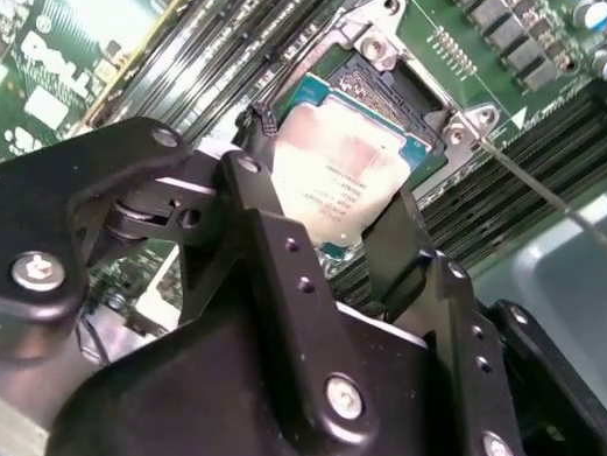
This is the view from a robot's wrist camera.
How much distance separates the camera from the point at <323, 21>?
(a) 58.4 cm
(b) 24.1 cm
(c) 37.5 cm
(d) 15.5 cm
d
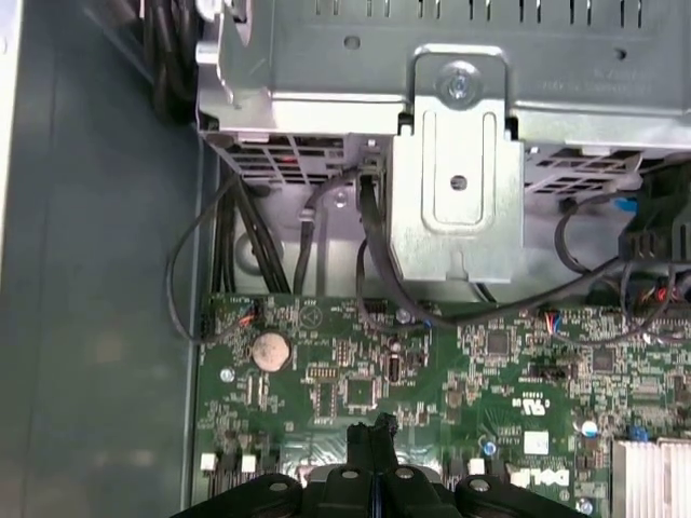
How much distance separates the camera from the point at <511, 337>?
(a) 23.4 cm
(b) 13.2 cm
a
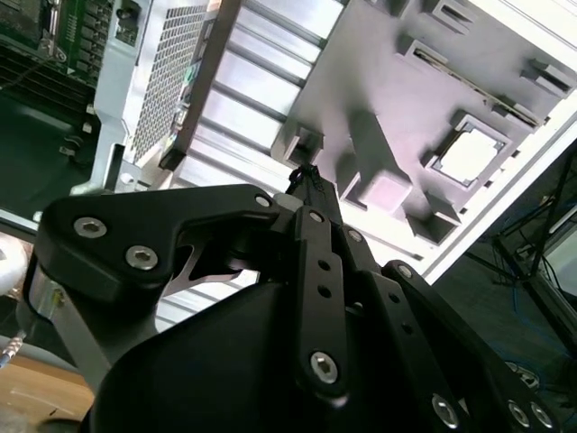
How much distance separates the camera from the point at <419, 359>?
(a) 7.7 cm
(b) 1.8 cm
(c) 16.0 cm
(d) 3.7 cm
a
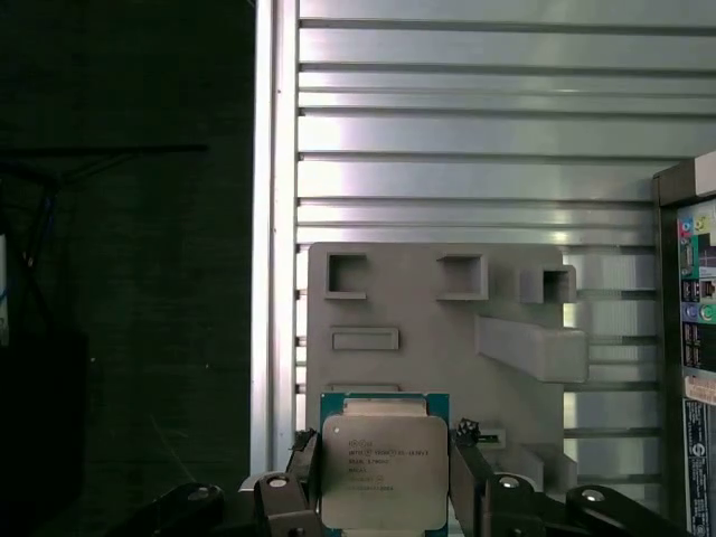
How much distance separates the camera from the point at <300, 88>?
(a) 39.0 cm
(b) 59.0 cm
a
